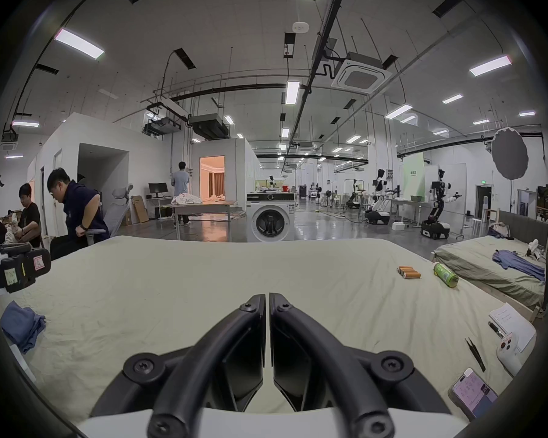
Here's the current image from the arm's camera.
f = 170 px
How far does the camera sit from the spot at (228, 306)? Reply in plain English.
0.42 m or so.

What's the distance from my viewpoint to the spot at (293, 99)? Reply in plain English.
4.04 m.

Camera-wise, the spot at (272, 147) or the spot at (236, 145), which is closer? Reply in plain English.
That would be the spot at (236, 145).

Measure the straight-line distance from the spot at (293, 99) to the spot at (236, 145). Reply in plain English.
My estimate is 3.31 m.

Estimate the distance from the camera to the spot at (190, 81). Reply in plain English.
The depth is 4.57 m.

